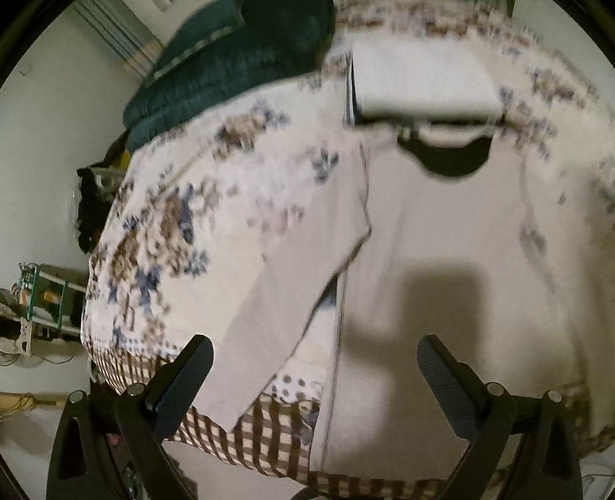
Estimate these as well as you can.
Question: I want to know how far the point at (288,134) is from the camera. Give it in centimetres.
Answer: Roughly 42.7 centimetres.

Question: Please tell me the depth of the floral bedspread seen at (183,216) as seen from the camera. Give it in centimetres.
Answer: Roughly 45.2 centimetres.

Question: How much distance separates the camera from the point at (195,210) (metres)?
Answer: Roughly 0.443 metres.

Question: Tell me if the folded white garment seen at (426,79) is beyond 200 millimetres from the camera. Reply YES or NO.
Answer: YES.

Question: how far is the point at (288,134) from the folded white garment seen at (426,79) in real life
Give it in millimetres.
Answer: Roughly 267 millimetres.

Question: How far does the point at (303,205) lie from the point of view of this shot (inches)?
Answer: Roughly 13.9 inches.

